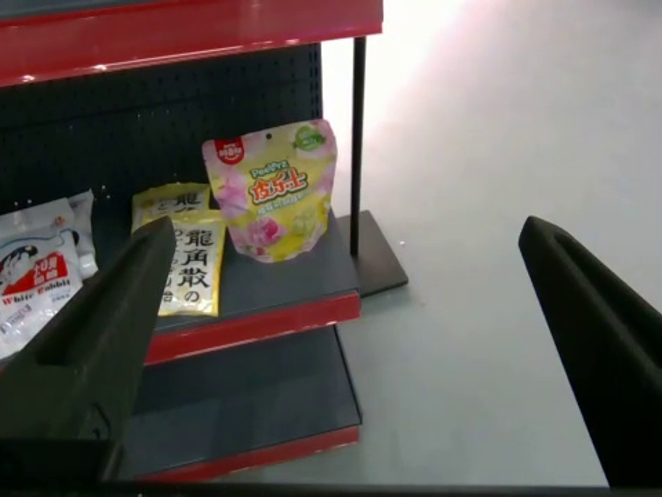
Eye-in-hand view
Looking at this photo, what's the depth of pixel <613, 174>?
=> 163 centimeters
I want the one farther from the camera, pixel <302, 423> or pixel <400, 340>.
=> pixel <400, 340>
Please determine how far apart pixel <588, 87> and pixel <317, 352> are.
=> 164 centimeters
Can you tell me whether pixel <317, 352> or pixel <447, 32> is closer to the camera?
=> pixel <317, 352>
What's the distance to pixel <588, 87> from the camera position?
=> 189 centimeters
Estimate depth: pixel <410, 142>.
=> 164 centimeters
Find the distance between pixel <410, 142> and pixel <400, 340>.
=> 78 centimeters
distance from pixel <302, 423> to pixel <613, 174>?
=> 140 centimeters
